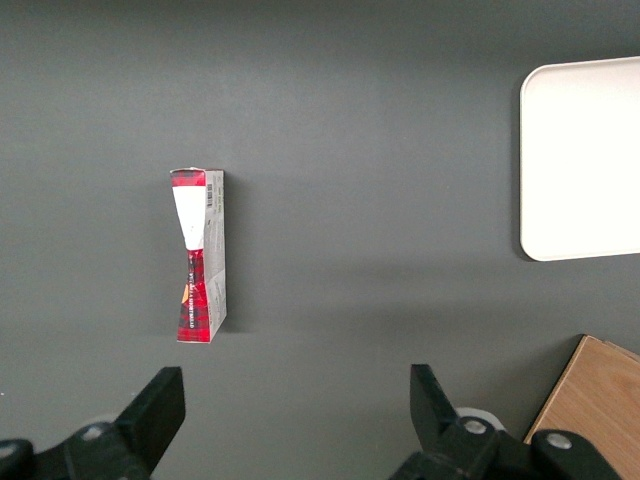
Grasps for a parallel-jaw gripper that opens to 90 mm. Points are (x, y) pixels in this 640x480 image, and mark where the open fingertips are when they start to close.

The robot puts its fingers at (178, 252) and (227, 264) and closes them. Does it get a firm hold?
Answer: Yes

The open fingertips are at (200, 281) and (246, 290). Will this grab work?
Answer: No

